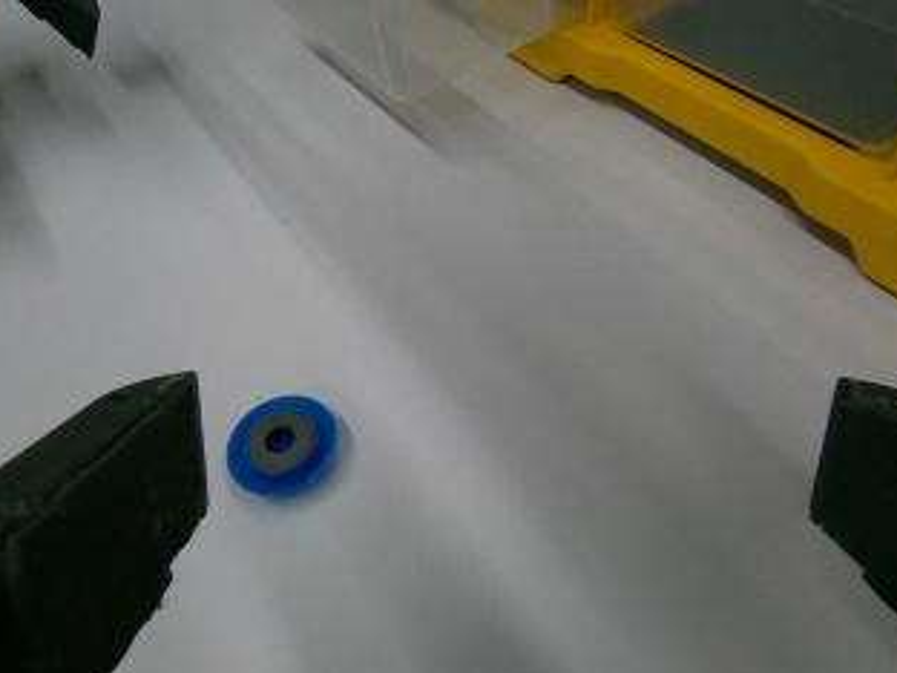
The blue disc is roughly 0.03 m across.
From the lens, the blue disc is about 0.17 m away.
